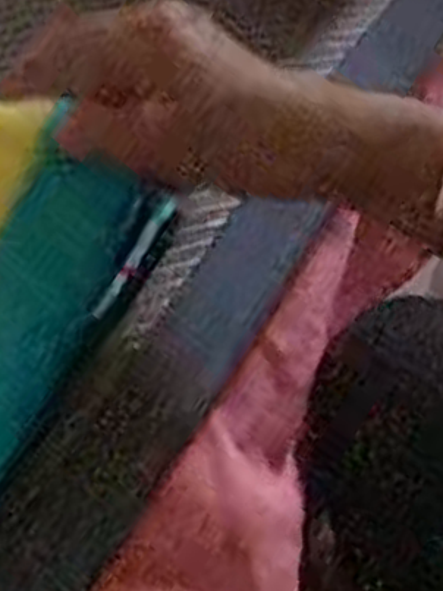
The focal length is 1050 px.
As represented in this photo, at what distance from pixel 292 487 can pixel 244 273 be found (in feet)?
0.368

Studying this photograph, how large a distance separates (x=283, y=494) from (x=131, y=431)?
98 millimetres

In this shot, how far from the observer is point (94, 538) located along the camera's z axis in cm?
46.2

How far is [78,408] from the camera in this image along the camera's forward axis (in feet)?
1.519

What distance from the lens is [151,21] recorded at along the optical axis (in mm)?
408

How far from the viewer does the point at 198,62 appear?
0.404 metres

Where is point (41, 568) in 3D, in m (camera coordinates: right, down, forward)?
(-0.073, 0.111, 0.452)

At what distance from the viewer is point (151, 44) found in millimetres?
409

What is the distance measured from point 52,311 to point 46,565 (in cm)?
10.4

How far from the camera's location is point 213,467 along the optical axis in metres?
0.492

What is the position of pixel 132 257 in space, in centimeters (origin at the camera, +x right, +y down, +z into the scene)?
(-4.0, -1.8, 47.9)

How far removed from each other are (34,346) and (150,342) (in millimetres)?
54

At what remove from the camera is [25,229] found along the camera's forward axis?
44.2 centimetres

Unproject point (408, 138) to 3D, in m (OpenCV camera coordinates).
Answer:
(0.072, -0.060, 0.399)

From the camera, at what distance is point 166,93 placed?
0.411 metres

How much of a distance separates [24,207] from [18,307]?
0.042 metres

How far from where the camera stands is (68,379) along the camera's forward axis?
461 mm

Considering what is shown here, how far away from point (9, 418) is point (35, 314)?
0.146 feet
